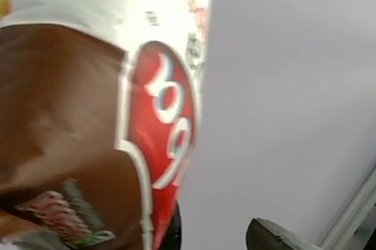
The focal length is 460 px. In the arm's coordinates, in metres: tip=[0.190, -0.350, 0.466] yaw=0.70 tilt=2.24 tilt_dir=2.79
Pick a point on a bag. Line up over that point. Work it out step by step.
Bag: at (86, 112)
Going straight down, the gripper lands at: (116, 233)
Offset right in the image ≈ -0.027 m
Offset up in the image ≈ -0.026 m (measured parallel to the ground, though from here the point appears above the landing spot)
Image right, in the arm's axes = (cos(yaw), sin(yaw)) = (cos(0.70), sin(0.70)) = (0.765, 0.644)
Image up, in the arm's axes = (-sin(yaw), cos(yaw)) = (-0.644, 0.765)
Move = offset right * image right + offset up * image up = -0.027 * (0.765, 0.644) + (-0.026) * (-0.644, 0.765) = (-0.004, -0.037) m
Target = tip + move = (0.190, -0.350) + (-0.004, -0.037) = (0.186, -0.387) m
Length of the move = sqrt((-0.004)^2 + (-0.037)^2) = 0.037 m
Lined up already (within 0.02 m)? 0.037 >= 0.02, so no
